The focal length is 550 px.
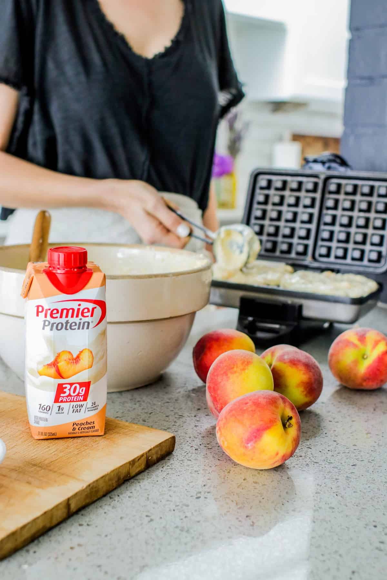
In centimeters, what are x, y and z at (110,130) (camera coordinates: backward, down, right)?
(-130, -38, -20)

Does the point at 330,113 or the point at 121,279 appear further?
the point at 330,113

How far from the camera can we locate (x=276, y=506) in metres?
0.51

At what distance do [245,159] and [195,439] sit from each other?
3.39 m

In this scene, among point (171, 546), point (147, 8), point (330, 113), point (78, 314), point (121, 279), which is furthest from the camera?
point (330, 113)

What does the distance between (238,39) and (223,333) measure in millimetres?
3036

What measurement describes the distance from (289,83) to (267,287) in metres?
2.62

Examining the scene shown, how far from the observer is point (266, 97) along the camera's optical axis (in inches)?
136

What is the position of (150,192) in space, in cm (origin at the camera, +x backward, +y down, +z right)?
(-113, -20, -9)

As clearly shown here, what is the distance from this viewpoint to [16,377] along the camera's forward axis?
84 cm

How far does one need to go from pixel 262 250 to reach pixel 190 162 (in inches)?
12.1

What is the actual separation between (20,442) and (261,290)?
0.64 metres

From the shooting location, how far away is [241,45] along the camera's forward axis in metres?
3.36

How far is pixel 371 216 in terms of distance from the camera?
54.5 inches

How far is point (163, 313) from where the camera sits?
712 mm

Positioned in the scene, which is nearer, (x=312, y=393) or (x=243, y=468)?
(x=243, y=468)

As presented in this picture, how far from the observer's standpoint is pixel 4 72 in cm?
114

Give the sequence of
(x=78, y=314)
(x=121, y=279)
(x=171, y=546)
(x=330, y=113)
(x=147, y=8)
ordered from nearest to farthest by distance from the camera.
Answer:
1. (x=171, y=546)
2. (x=78, y=314)
3. (x=121, y=279)
4. (x=147, y=8)
5. (x=330, y=113)

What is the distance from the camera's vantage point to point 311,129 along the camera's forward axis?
13.4 ft

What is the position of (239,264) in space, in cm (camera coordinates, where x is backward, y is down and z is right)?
(-120, -6, 10)

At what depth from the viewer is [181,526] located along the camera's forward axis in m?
0.47

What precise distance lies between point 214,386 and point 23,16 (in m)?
0.95

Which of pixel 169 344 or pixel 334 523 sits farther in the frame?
pixel 169 344
